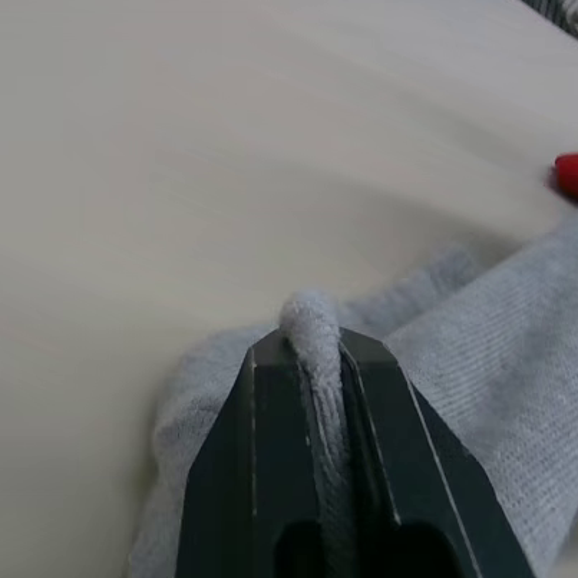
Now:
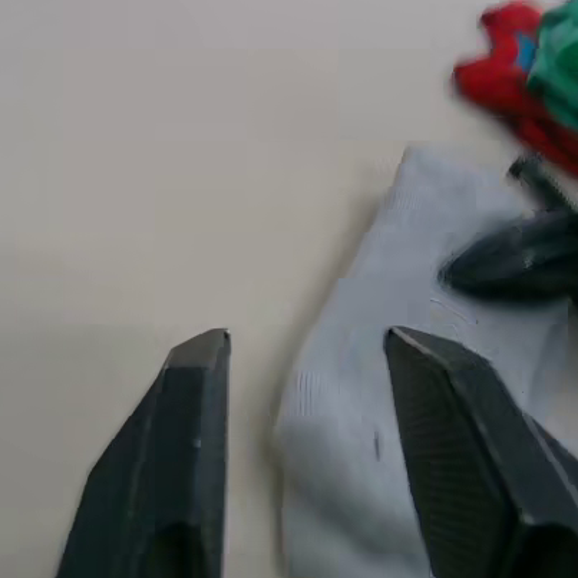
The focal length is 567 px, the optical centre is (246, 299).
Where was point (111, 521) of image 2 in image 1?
on the gripper
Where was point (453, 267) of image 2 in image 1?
moved
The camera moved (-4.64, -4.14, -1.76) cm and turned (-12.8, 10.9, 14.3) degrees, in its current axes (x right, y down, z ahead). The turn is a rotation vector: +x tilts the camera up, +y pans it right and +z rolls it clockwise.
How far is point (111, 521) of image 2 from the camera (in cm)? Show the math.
Same point in image 1: it moves with the camera, so can't triangulate
Depth by eye: about 5.9 cm
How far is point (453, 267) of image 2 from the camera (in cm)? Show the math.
Same point in image 1: it moved, so can't triangulate
Depth by eye: about 21.0 cm
